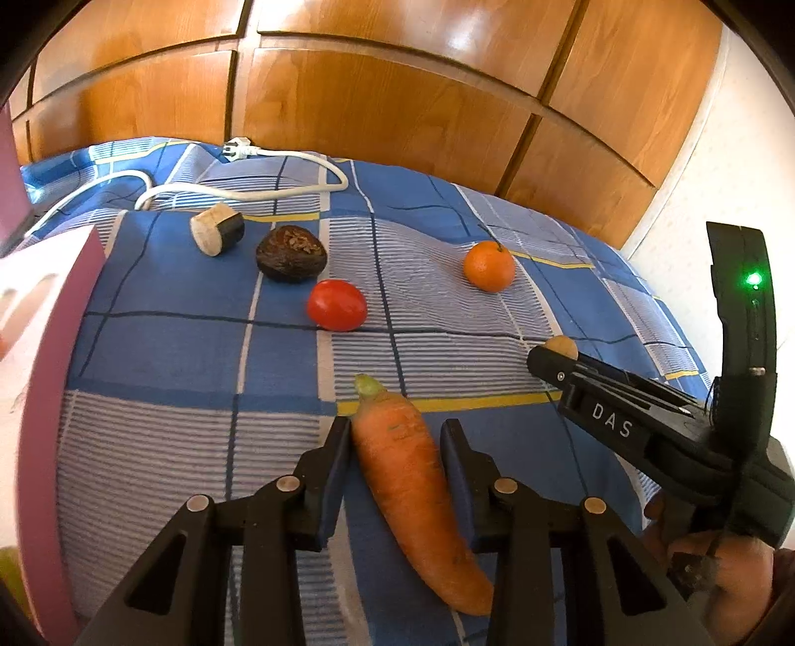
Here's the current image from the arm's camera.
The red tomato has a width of 3.1cm.
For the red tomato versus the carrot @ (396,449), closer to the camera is the carrot.
